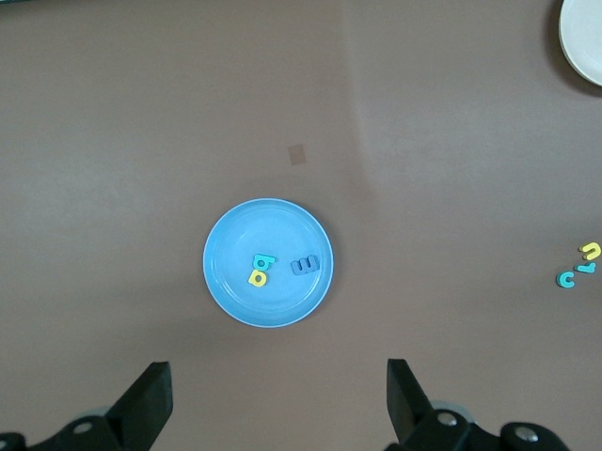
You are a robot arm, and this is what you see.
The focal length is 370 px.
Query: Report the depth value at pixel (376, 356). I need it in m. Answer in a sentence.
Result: It's about 0.579 meters away.
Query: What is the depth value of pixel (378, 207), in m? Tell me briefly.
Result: Roughly 0.562 meters from the viewpoint.
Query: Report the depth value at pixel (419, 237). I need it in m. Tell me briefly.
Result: Roughly 0.563 meters from the viewpoint.
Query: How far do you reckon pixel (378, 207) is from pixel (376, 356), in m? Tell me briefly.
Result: About 0.237 meters.
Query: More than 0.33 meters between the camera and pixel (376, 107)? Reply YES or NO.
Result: YES
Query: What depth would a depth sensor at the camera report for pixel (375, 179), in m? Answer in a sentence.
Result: It's 0.559 meters away.
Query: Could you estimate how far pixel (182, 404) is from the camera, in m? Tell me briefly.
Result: Roughly 0.597 meters from the viewpoint.
